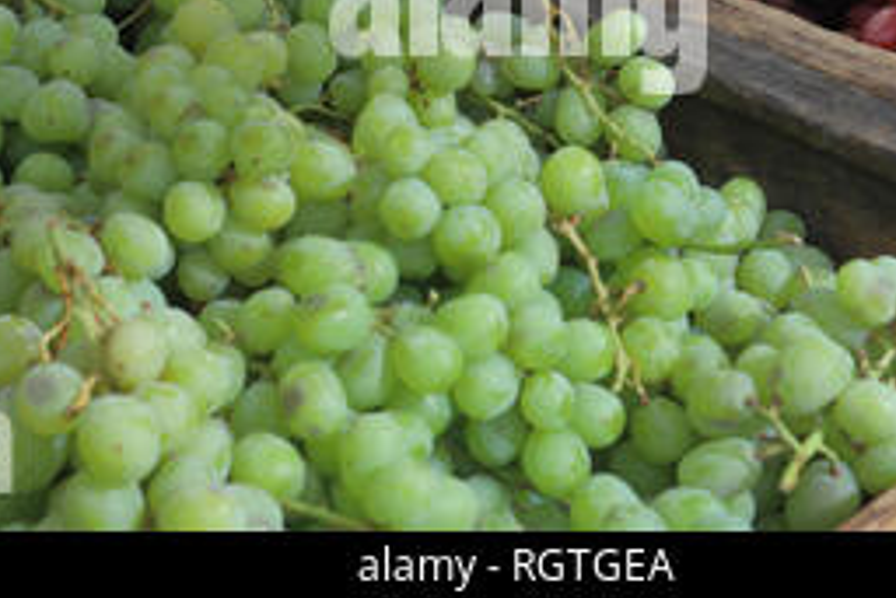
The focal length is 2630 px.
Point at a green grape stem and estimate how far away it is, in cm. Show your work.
Pixel: (607, 309)
Endpoints: (572, 218), (645, 400)
Size in pixels = √((645 − 572)² + (400 − 218)²) = 196 px
True size ≈ 5.5 cm
Depth = focal length × true size / size in pixels = 2630 × 5.5 / 196 = 73.8 cm
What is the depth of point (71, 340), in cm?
68.3
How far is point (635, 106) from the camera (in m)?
0.81
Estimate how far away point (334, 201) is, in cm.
75.0
